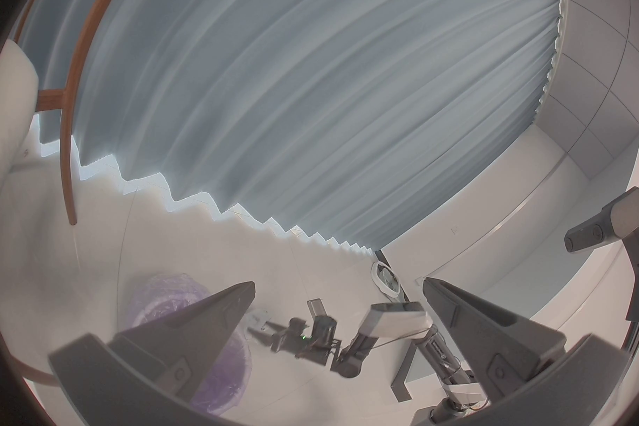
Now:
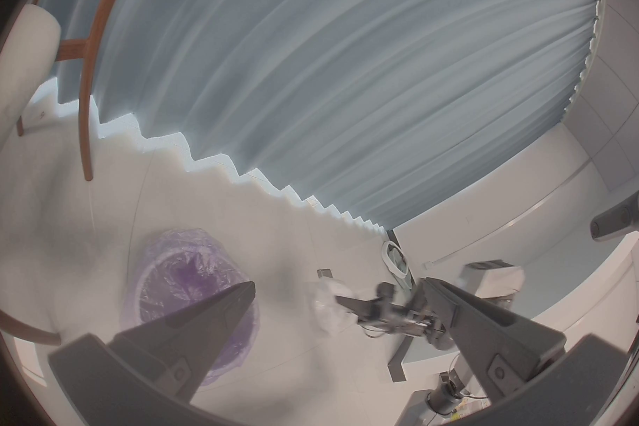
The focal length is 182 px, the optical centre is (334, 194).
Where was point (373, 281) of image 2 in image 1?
[365, 303]
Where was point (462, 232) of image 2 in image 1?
[450, 244]
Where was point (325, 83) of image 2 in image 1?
[299, 119]
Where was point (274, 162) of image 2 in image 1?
[254, 196]
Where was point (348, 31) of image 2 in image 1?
[317, 67]
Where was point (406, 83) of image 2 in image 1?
[377, 112]
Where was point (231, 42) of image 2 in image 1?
[204, 84]
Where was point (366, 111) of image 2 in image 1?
[341, 142]
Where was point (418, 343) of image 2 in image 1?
[418, 362]
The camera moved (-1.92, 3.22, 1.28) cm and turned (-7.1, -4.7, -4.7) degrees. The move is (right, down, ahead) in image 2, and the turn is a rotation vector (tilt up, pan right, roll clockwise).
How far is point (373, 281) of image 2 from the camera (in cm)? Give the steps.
Match in image 1: (365, 303)
Lens distortion: too large to triangulate
Estimated depth ≈ 128.2 cm
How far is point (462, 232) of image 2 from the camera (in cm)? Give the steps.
Match in image 1: (450, 244)
Lens distortion: too large to triangulate
Estimated depth ≈ 169.9 cm
